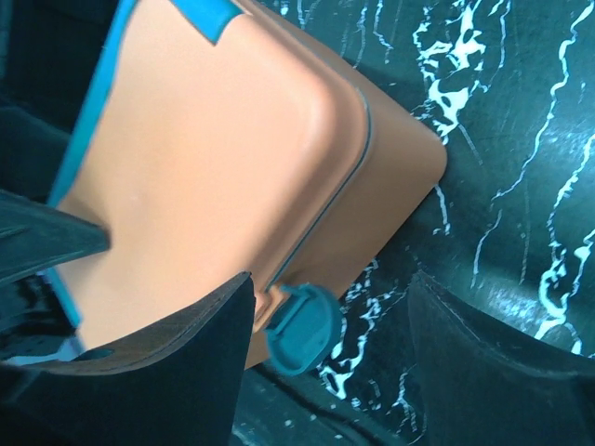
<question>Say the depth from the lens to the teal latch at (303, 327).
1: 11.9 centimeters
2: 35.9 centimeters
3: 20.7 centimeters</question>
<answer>3</answer>
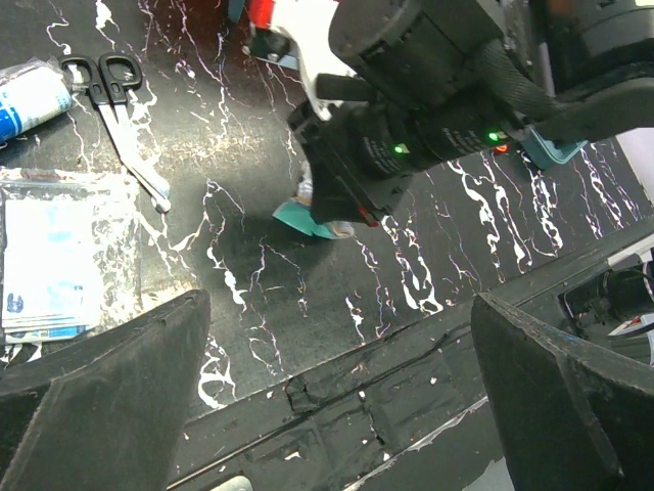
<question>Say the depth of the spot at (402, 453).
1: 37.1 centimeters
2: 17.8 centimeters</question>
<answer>1</answer>
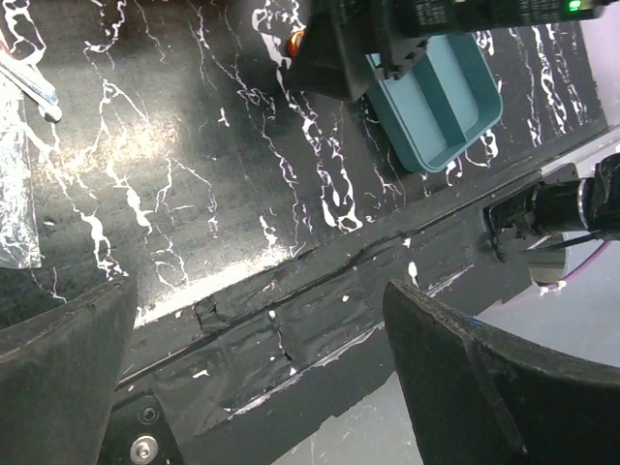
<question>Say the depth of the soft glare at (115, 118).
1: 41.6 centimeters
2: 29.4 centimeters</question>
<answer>2</answer>
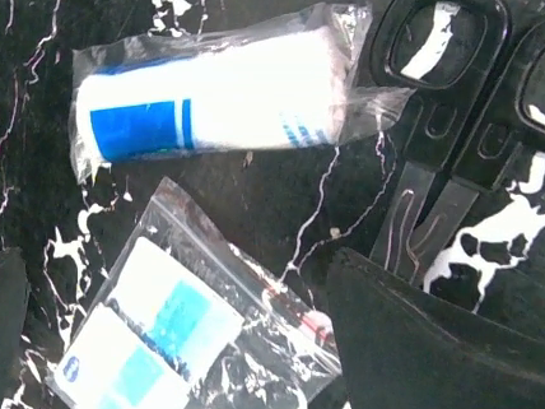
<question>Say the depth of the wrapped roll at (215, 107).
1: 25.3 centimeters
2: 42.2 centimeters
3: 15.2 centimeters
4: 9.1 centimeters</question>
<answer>3</answer>
